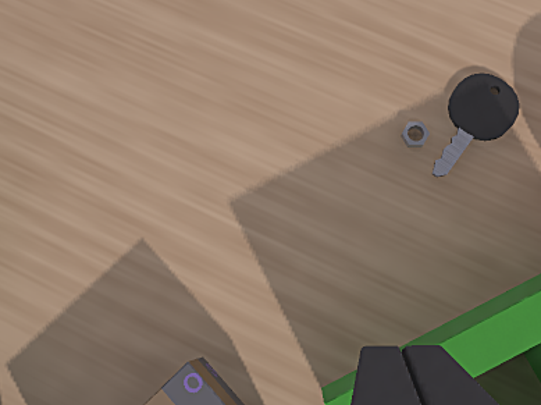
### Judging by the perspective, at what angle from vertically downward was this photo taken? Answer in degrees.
9

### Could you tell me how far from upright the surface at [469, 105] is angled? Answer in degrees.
90

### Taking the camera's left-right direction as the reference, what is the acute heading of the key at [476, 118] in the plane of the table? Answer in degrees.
74

